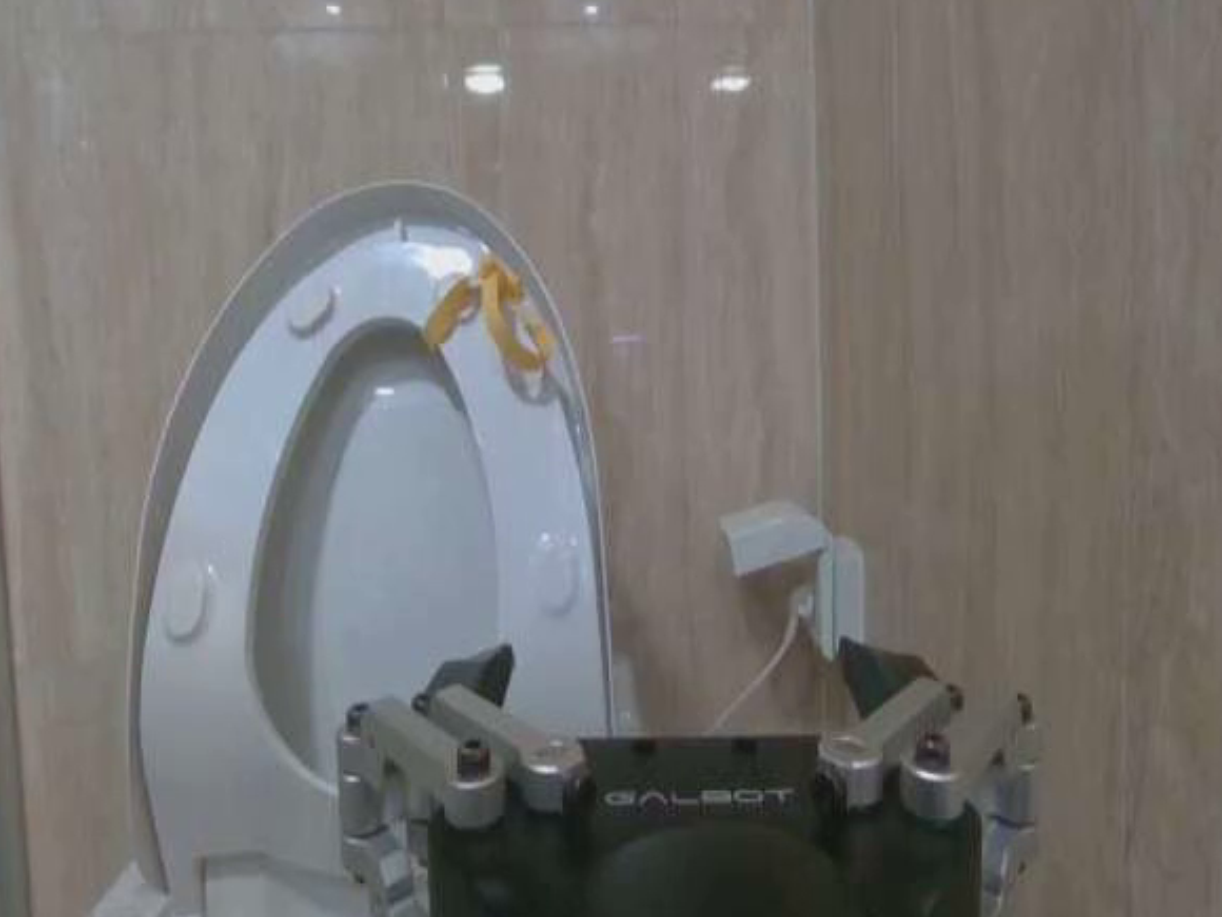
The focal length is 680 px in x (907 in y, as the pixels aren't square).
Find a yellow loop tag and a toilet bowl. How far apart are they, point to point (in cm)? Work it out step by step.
Yellow loop tag: at (494, 291), depth ≈ 57.5 cm
Toilet bowl: at (373, 502), depth ≈ 62.5 cm
Difference in the image plane ≈ 18.3 cm
Depth difference = 62.5 - 57.5 = 5.0 cm
Distance = √(difference in the image plane² + depth difference²) = √(18.3² + 5.0²) = 19.0 cm
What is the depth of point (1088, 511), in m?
0.414
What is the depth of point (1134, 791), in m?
0.381
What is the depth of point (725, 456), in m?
0.933
